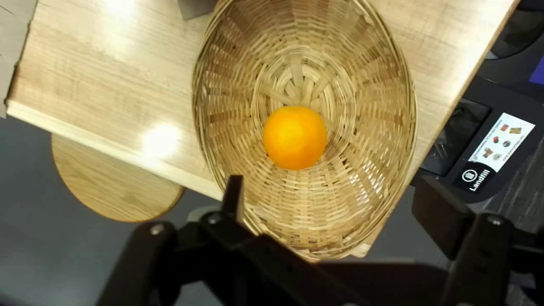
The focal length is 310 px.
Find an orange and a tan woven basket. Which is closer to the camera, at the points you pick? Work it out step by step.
Orange: at (295, 138), depth: about 25.0 cm
Tan woven basket: at (306, 202), depth: about 29.7 cm
Comparison: 25.0 < 29.7
Answer: orange
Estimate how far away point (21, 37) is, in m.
0.31
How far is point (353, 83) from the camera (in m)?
0.27
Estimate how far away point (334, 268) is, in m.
0.09
